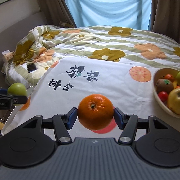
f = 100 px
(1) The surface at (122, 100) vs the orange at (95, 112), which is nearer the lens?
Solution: the orange at (95, 112)
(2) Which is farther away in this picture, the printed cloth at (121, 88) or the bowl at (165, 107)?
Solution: the printed cloth
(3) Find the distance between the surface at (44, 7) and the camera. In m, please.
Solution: 1.142 m
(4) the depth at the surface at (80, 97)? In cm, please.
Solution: 29.6 cm
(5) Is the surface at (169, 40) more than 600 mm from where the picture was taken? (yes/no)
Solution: yes
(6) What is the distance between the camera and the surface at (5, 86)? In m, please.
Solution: 0.947 m
